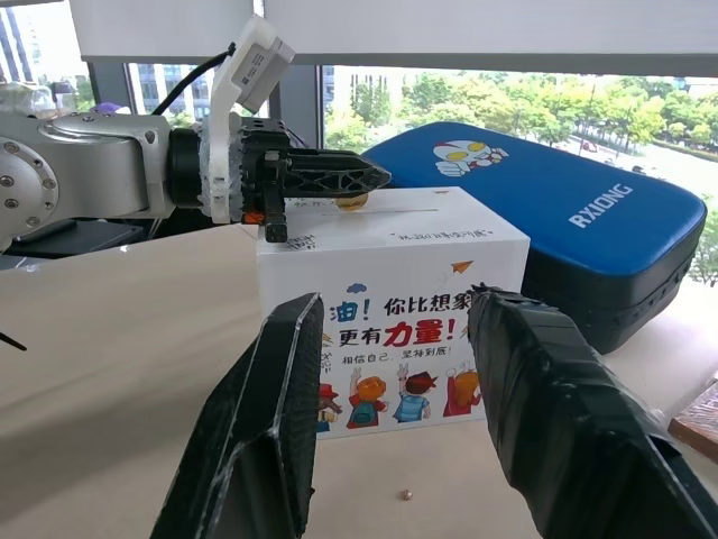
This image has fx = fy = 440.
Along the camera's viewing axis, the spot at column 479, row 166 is 469 millimetres out.
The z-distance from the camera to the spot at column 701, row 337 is 425 millimetres.
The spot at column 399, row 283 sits 258 millimetres from the camera.
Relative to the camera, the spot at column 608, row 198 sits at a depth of 395 millimetres.
